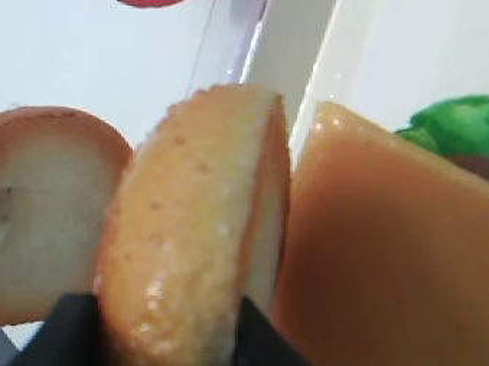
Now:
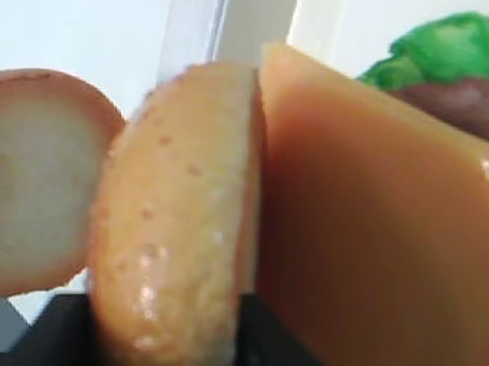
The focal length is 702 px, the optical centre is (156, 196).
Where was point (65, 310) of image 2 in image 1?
on the gripper
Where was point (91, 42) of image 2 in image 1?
[104, 80]
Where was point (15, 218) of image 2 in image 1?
[29, 248]
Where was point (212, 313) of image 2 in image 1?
moved
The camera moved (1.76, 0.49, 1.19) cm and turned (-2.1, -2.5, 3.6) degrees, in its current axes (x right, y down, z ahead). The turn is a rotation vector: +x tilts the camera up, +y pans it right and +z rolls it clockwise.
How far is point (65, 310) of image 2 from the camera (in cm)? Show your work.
In image 1: it moves with the camera, so can't triangulate
Estimated depth ≈ 11.0 cm
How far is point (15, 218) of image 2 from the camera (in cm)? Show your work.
In image 1: (29, 248)
Lens distortion: small
Without the rotation = (29, 248) rotated by (2.1, 2.5, -3.6) degrees = (63, 229)
Shift in x = 63 − 15 = 48 px
Pixels from centre = 63 − 156 = -93 px
Depth = (focal length × move right − pixels from centre × move ahead) / shift = (702 × 1.76 − (-93) × 1.19) / 48 = (1235.52 − (-110.67)) / 48 = 1346.19 / 48 = 28.0 cm
